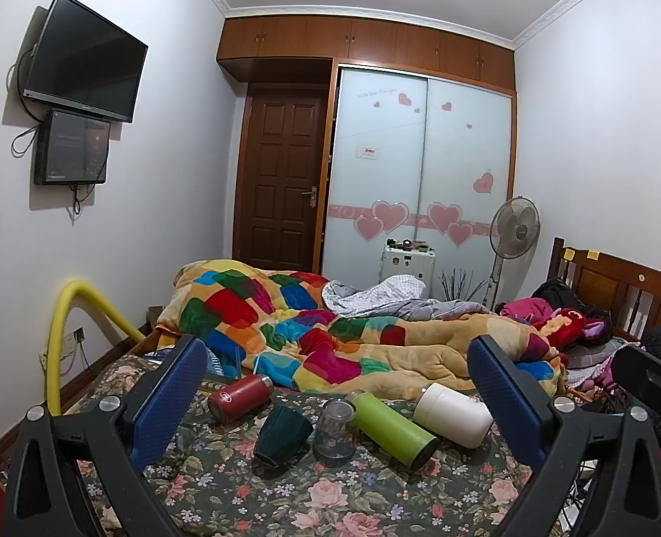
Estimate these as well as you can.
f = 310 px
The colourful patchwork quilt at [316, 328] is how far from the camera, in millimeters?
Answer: about 975 millimeters
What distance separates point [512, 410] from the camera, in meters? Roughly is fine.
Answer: about 0.08 meters
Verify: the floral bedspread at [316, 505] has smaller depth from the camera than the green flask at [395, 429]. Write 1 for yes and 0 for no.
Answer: 1
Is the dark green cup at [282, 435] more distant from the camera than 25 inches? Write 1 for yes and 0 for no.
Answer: 0
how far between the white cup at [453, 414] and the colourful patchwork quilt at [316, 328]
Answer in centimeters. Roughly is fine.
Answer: about 59 centimeters
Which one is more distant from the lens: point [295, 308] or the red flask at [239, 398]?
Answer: point [295, 308]
